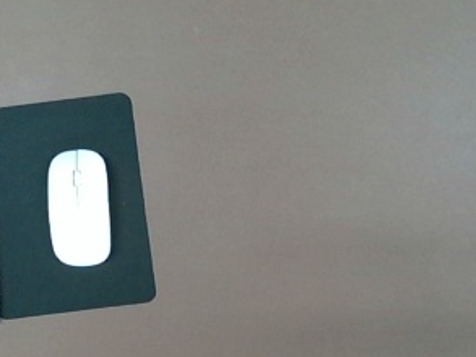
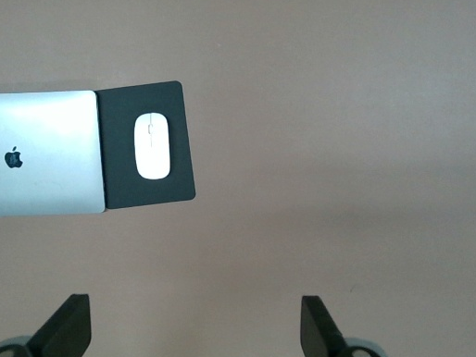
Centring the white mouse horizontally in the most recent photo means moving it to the right.
